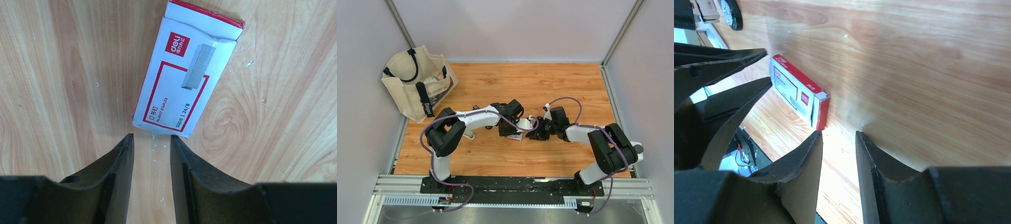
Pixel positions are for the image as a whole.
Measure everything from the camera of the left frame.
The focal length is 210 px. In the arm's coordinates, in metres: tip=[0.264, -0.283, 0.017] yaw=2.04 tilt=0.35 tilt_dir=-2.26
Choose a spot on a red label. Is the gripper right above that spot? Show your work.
Red label: pixel (173, 49)
Spot straight below the gripper: (152, 133)
Error right in the image ≈ 0.012 m
Error up in the image ≈ 0.065 m
Image right, in the arm's axes = (cos(yaw), sin(yaw)) = (cos(2.04), sin(2.04)) = (-0.452, 0.892)
Image up, in the arm's axes = (-sin(yaw), cos(yaw)) = (-0.892, -0.452)
Move = error right × image right + error up × image up = 0.012 × (-0.452, 0.892) + 0.065 × (-0.892, -0.452) = (-0.063, -0.019) m
New position = tip + move = (0.264, -0.283) + (-0.063, -0.019) = (0.201, -0.302) m
Length of the move = √((-0.063)² + (-0.019)²) = 0.066 m
Lined up (within 0.02 m)? 0.066 ≥ 0.02, so no
